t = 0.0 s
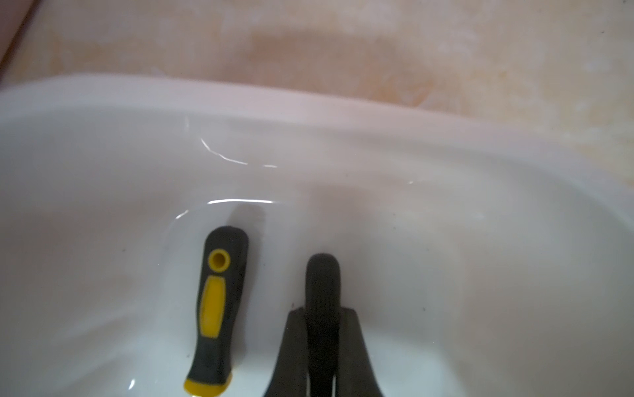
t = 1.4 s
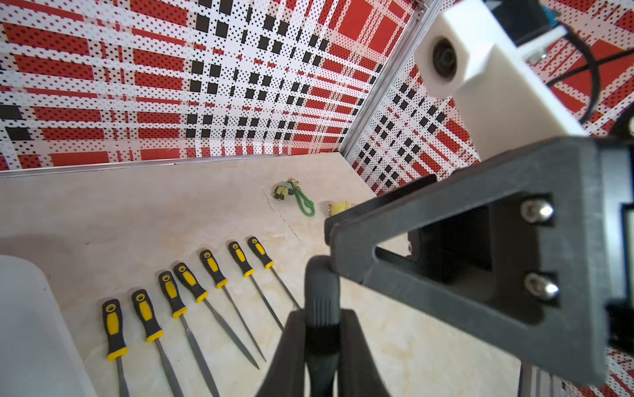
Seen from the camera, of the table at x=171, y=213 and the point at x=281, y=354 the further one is the table at x=171, y=213.
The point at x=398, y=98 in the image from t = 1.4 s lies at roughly seventy centimetres from the camera.
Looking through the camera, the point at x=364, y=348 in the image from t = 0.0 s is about seven centimetres away.
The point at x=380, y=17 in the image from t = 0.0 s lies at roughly eleven centimetres from the camera.
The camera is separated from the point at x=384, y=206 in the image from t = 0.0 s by ten centimetres.
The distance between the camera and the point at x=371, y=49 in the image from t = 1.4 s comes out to sixty centimetres.
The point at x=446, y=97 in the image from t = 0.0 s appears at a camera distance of eleven centimetres.
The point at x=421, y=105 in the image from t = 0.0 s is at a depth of eleven centimetres.
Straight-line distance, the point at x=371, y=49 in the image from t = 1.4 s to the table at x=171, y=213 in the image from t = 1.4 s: sixty centimetres.
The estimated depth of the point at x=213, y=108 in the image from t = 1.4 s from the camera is forty-seven centimetres.
